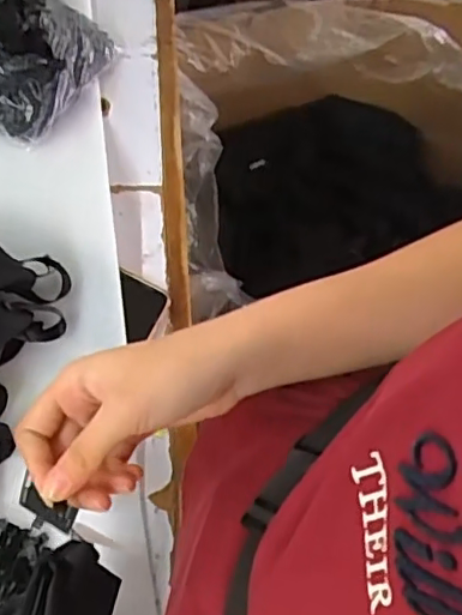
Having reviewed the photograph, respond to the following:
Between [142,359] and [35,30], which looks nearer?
[142,359]

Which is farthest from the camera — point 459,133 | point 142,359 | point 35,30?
point 459,133

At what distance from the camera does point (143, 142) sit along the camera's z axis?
1.994ft

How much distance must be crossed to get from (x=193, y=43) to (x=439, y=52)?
13.66 inches

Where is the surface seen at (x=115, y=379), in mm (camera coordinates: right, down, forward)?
(-57, 36, 322)

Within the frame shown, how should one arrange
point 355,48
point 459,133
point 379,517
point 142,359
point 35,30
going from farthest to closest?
point 459,133, point 355,48, point 35,30, point 142,359, point 379,517

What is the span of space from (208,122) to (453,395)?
64.9cm

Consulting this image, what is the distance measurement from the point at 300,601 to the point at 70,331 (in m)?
0.314

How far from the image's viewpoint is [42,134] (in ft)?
1.838

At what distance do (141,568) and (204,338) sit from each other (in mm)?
241

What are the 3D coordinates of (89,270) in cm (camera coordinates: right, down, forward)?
(-11.5, -2.9, 53.0)

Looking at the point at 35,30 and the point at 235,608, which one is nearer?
the point at 235,608

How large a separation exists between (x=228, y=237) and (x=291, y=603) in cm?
84.3

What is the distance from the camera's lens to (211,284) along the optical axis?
0.746m

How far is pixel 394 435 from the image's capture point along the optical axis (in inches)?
9.82

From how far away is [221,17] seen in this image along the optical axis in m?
0.858

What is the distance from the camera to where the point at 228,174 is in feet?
3.463

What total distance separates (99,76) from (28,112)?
81 mm

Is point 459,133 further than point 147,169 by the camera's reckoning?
Yes

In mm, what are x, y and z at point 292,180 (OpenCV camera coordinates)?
(88, -192, 1085)

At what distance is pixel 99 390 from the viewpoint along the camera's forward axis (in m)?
0.328

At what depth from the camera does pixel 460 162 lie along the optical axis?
44.89 inches

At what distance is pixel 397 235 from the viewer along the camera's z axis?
1.145m
